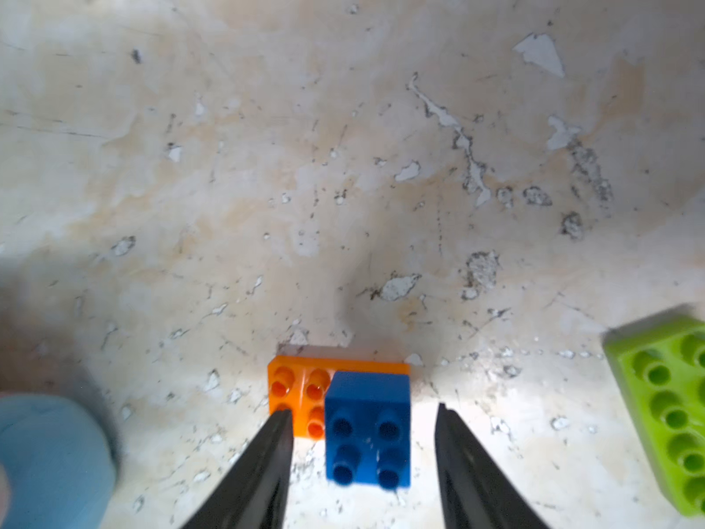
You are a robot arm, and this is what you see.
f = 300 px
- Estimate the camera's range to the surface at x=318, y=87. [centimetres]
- 12.3 centimetres.
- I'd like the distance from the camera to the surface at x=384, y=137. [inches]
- 4.8 inches.
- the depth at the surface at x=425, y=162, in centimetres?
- 12.0 centimetres.
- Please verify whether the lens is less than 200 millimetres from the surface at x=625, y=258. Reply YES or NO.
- YES.
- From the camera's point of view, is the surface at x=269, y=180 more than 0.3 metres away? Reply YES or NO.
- NO.
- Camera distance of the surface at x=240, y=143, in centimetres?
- 13.2 centimetres.
